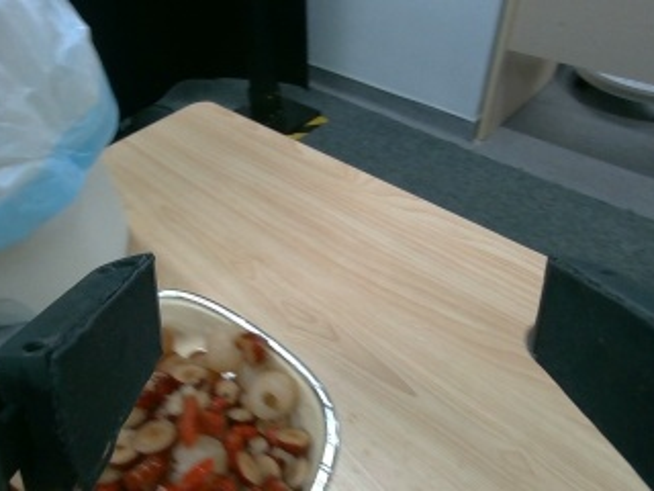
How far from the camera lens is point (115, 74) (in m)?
1.45

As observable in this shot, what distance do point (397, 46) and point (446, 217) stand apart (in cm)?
129.5

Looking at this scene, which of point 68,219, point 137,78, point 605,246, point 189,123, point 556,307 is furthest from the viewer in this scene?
point 137,78

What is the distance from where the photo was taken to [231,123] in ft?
1.94

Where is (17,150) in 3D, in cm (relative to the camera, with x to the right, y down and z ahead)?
(-17.3, -5.3, 23.9)

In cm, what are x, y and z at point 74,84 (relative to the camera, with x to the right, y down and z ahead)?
(-16.2, -10.3, 27.6)

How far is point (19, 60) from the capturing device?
0.24 meters

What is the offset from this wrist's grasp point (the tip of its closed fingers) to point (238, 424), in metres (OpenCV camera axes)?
(-0.043, 0.072, 0.081)

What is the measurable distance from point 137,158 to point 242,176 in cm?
14.6

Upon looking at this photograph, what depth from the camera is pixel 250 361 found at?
0.663 ft

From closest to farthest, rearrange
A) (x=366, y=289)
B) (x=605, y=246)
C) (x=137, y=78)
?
1. (x=366, y=289)
2. (x=605, y=246)
3. (x=137, y=78)

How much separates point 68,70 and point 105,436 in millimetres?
275

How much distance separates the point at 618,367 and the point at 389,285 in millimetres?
317

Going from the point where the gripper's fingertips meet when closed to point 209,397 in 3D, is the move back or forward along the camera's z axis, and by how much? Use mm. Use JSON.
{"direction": "forward", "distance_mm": 70}

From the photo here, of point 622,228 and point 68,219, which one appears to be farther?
point 622,228

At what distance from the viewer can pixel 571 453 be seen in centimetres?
29.1

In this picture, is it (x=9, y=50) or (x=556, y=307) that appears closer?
(x=556, y=307)

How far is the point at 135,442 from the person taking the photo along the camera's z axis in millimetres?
163

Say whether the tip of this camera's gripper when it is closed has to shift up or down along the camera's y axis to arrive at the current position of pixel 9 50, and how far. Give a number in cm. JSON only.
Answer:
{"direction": "up", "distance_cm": 11.4}

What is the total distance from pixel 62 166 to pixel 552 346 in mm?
290

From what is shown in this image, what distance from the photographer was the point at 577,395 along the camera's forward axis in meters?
0.09

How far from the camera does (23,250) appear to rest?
0.28 metres

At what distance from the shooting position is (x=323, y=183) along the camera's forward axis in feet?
1.62

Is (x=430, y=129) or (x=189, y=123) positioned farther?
(x=430, y=129)

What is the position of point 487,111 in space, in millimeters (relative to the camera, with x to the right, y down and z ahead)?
(533, -446, 1497)

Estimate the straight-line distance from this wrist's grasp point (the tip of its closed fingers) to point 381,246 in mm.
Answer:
316

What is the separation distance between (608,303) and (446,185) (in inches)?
54.97
